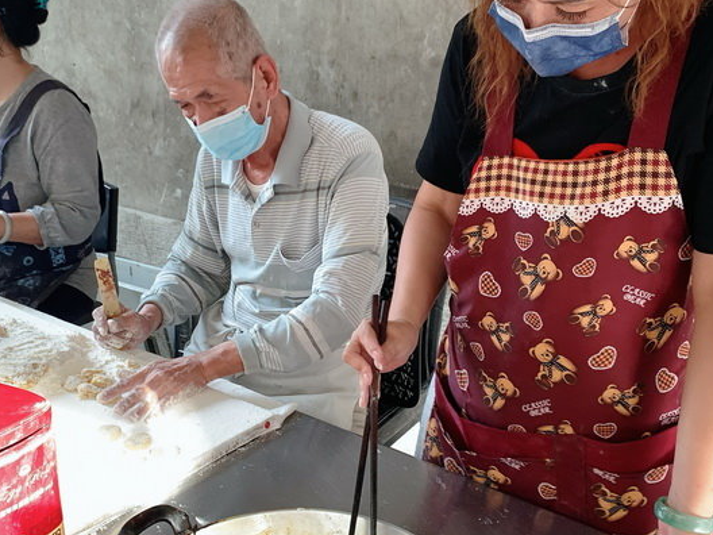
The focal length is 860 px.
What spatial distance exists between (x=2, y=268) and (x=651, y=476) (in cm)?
212

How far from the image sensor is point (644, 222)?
1.37 meters

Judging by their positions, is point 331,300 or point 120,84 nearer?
point 331,300

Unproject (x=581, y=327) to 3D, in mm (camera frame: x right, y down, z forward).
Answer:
(372, 100, 1437)

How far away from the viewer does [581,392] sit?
1476 millimetres

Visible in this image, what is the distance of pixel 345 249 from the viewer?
2227 millimetres

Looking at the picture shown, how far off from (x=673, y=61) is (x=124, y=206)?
3533mm

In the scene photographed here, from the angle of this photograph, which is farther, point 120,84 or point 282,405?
point 120,84

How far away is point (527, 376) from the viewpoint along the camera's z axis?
1.51m

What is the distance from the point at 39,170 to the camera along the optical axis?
2.83m

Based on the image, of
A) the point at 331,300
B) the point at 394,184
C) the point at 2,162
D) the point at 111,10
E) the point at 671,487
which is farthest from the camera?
the point at 111,10

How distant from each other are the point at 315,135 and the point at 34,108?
42.3 inches

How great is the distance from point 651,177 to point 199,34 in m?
1.24

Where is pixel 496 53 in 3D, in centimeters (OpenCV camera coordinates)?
(23, -36, 145)

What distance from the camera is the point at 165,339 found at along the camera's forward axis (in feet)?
9.13

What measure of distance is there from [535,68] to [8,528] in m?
0.99

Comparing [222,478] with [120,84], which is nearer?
[222,478]

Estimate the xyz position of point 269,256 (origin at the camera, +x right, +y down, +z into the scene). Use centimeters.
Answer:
(-24, -3, 233)

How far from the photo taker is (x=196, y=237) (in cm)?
248

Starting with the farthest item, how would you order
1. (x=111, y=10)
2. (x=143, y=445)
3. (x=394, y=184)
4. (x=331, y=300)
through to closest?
(x=111, y=10) → (x=394, y=184) → (x=331, y=300) → (x=143, y=445)

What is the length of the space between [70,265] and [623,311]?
203cm

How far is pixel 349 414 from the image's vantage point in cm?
227

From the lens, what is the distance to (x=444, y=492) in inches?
57.4
